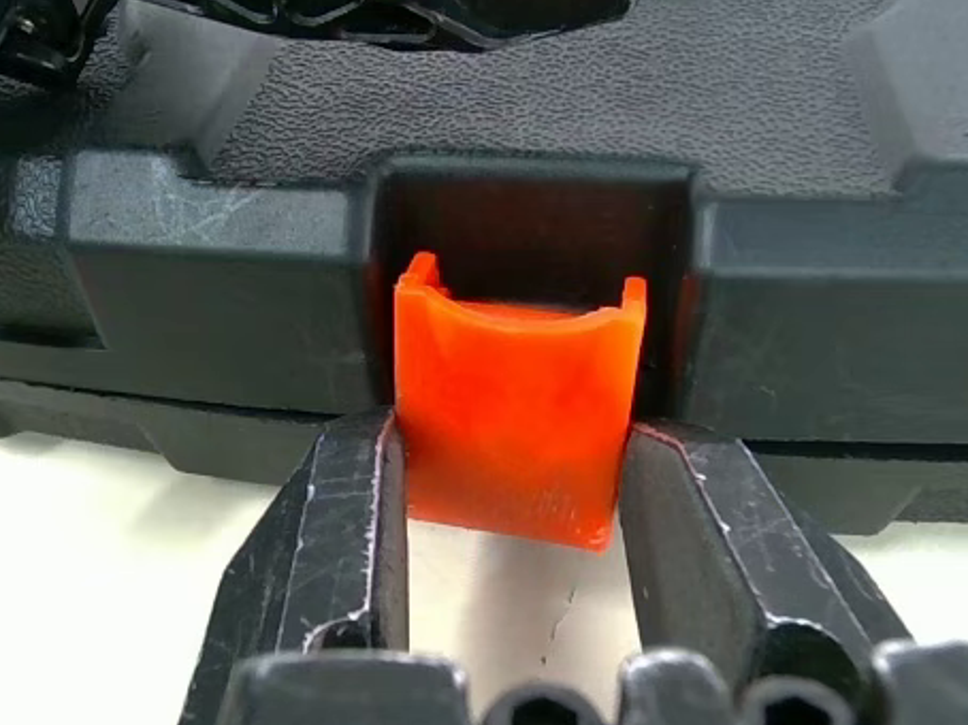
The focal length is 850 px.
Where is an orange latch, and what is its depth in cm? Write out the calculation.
Pixel: (510, 393)
Opposite edges: (397, 389), (630, 415)
Apparent size = sqrt((630 - 397)^2 + (415 - 389)^2) = 234 px
Real size: about 2.8 cm
Distance from the camera = focal length * real size / apparent size = 850 * 2.8 / 234 = 10.2 cm
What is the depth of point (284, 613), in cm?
6.4
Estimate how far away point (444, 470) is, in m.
0.106
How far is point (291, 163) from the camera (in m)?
0.106
